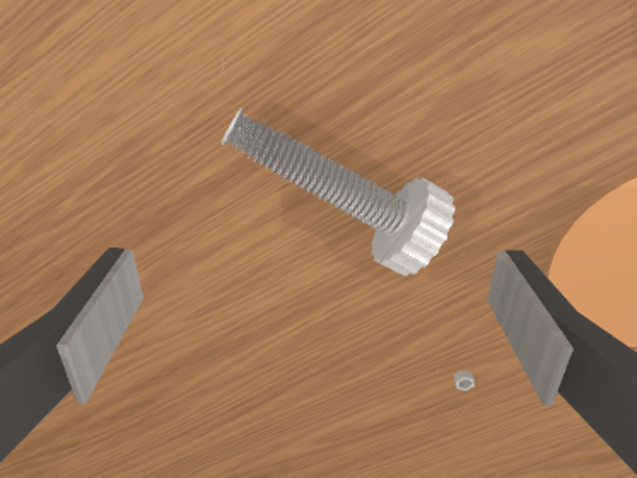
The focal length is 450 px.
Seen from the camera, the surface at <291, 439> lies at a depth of 11.0 in.
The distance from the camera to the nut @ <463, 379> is 9.6 in.
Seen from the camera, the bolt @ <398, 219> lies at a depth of 6.8 in.
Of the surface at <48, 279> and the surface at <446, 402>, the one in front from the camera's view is the surface at <48, 279>.
